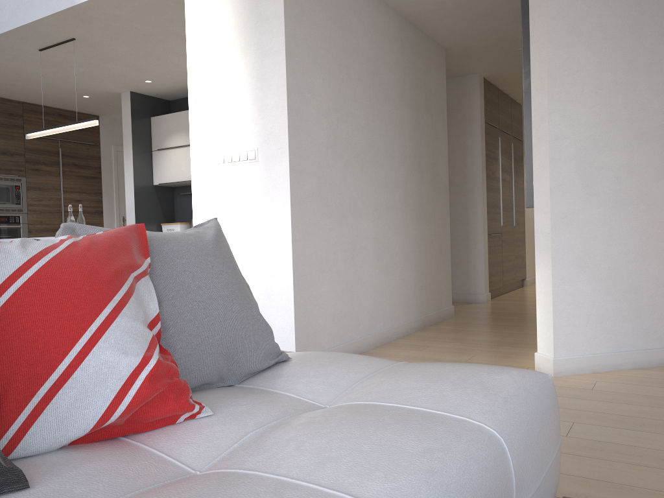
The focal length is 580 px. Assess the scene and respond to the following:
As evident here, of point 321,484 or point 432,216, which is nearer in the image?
point 321,484

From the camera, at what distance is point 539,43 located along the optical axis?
122 inches

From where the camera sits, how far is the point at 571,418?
7.82 ft

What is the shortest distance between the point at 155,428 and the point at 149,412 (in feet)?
0.13

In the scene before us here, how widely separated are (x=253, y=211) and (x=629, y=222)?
2.11 m

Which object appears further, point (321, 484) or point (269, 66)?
point (269, 66)

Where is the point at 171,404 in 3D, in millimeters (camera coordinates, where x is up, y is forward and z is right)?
(-299, 1102, -307)

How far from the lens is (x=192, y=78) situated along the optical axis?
355 centimetres

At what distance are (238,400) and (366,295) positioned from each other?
2.72 meters

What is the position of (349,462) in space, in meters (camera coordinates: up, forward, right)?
(-0.34, 0.91, 0.03)

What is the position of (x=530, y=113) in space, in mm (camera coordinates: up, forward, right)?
(763, 3244, 1121)

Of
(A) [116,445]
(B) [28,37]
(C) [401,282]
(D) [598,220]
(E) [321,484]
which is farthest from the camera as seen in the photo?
(B) [28,37]

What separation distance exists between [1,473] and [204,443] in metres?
0.33

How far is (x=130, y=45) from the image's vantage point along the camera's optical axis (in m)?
4.99

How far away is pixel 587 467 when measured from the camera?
189 cm

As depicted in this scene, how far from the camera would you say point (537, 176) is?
3.16 meters

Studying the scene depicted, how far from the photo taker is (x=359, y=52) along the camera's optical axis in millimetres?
3915

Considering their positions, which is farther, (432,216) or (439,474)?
(432,216)

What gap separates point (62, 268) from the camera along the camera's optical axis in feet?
3.55

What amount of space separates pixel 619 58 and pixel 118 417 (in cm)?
318

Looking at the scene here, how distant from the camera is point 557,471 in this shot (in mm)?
1466

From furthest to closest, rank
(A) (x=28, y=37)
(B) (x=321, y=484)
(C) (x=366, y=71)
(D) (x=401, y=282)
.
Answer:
1. (A) (x=28, y=37)
2. (D) (x=401, y=282)
3. (C) (x=366, y=71)
4. (B) (x=321, y=484)

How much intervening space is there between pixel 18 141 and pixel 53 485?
22.8 ft
